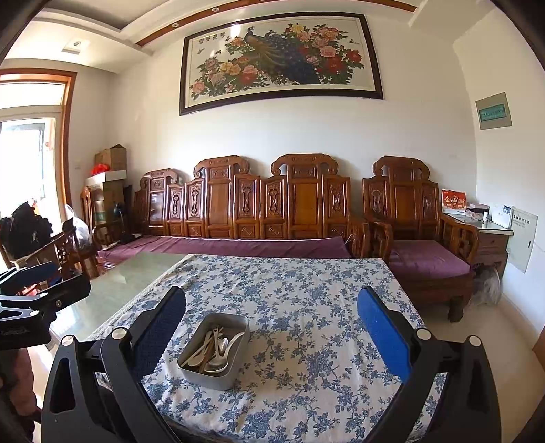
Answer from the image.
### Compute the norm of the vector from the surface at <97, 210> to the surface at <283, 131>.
1.97 meters.

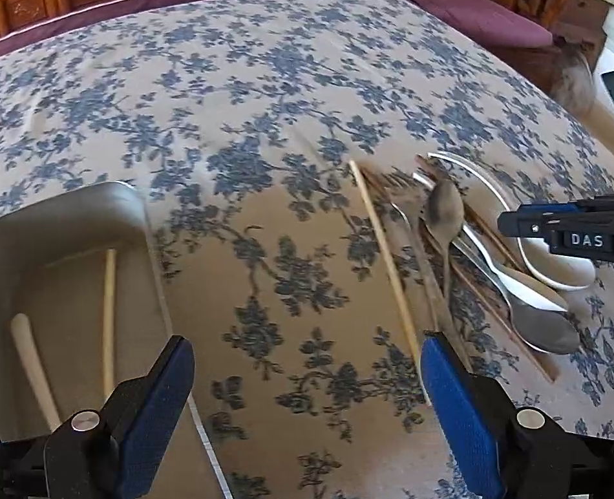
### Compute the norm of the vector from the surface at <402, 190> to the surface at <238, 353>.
0.17 meters.

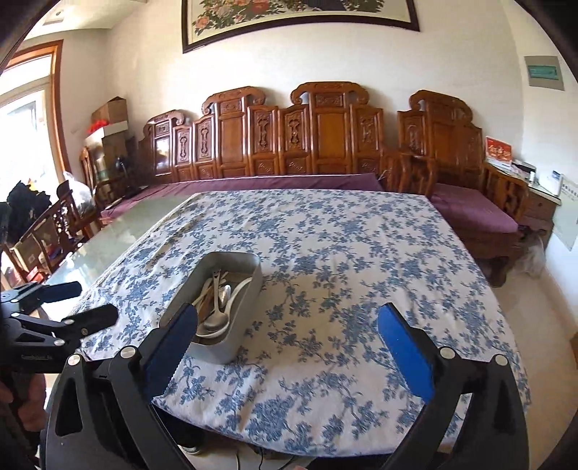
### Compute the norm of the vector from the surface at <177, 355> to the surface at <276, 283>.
0.34 meters.

